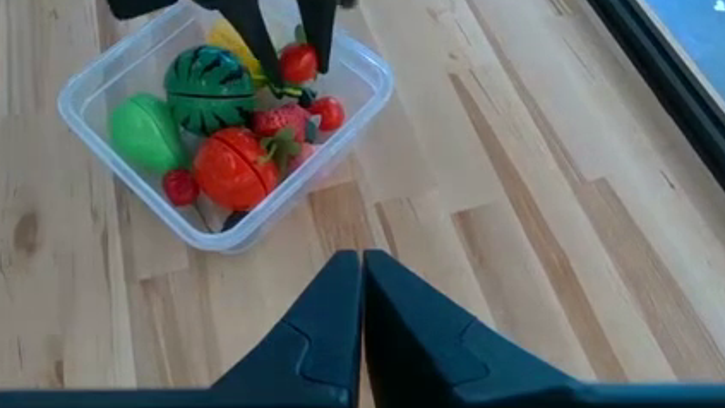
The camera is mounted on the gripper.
Question: the depth at the spot at pixel (314,50) in centimeters?
Answer: 35.3

Question: How far off is the spot at pixel (722,6) from whoever took this picture in centimeters?
Answer: 155.4

Question: Is the distance from the camera to the spot at pixel (389,338) smaller than the distance from the camera to the spot at pixel (0,131)?
Answer: Yep.

Question: Need depth of the spot at pixel (132,300) from the camera. Answer in centimeters.
Answer: 35.6

Question: What distance separates the spot at pixel (664,333) from the camera in centimeters?
Answer: 36.4

Question: So how far is the spot at pixel (132,300) from the spot at pixel (664,333) in centimeters?
Answer: 33.3

Question: what depth is the spot at pixel (688,345) at
Answer in centimeters.
Answer: 36.1

